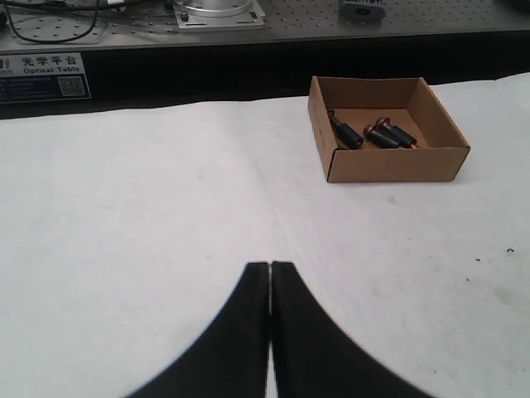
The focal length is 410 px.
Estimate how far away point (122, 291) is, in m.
0.34
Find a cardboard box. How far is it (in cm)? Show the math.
Location: (397, 165)
Edges: (313, 129), (459, 129)
Apparent size = 459 - 313 = 146 px
Real size ≈ 16.3 cm
Depth = focal length × real size / apparent size = 410 × 16.3 / 146 = 45.8 cm
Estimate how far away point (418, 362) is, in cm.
31.6
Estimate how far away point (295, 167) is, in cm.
47.0
